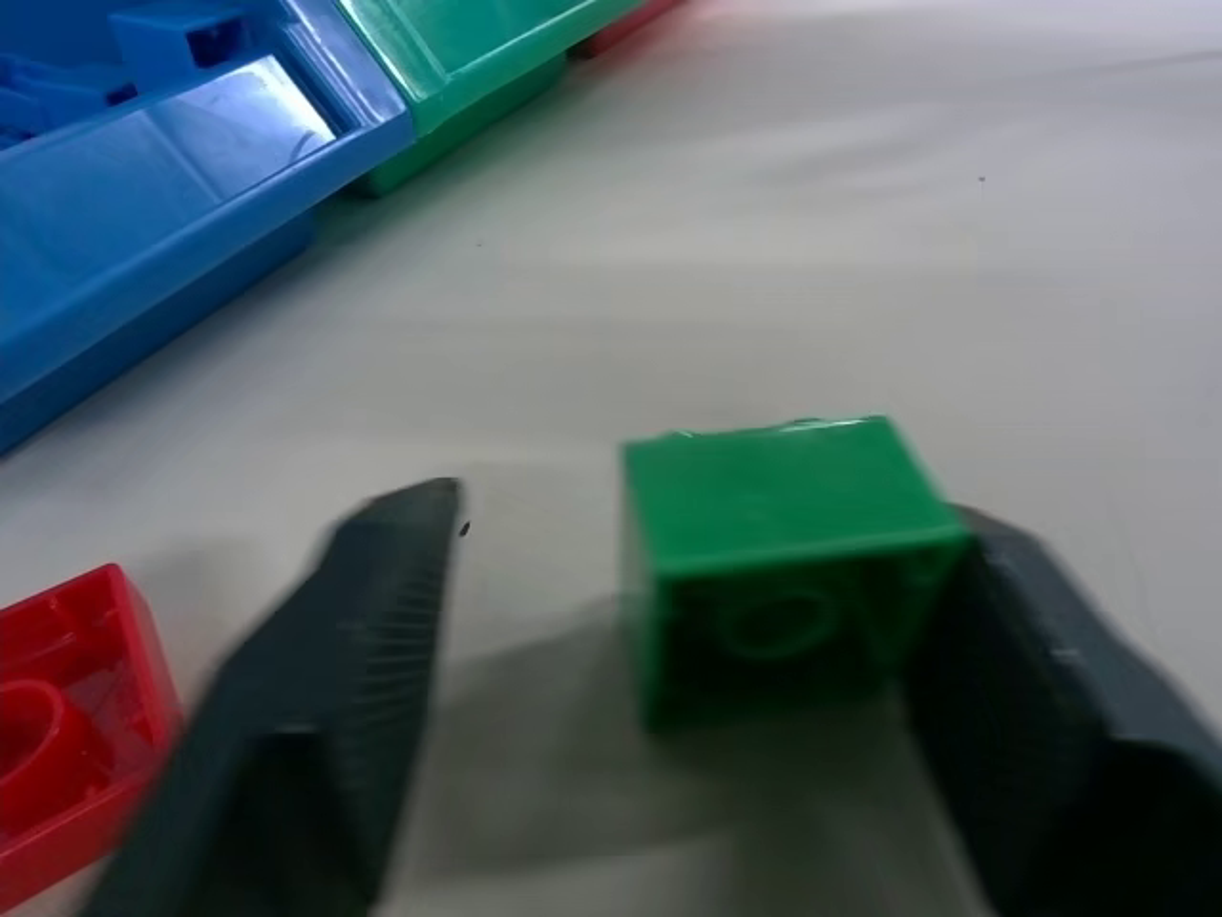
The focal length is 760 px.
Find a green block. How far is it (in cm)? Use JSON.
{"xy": [779, 553], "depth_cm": 7.4}
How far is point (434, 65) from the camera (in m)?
0.175
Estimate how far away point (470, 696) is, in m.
0.098
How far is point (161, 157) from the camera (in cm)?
13.1
